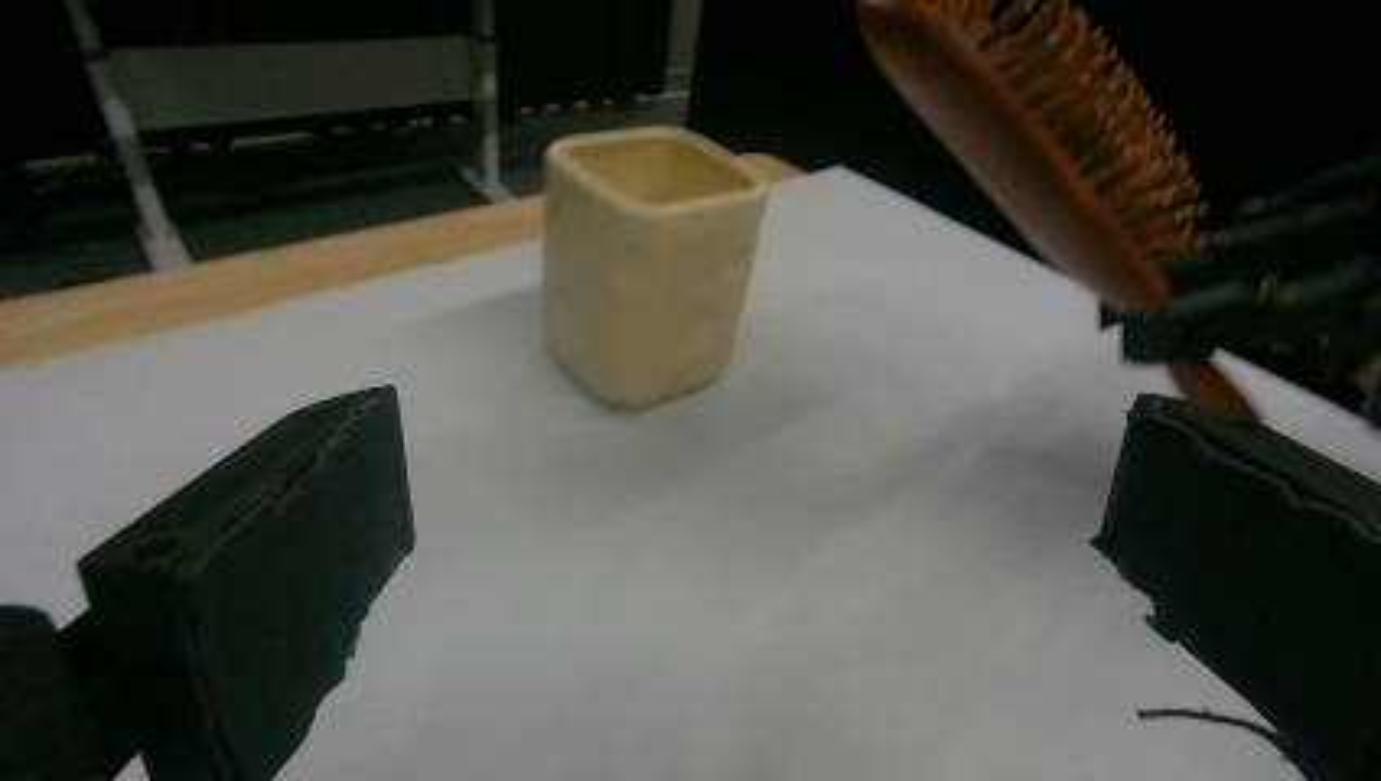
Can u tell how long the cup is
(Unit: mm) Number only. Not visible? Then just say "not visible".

137

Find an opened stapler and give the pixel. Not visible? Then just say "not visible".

not visible

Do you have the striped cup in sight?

No.

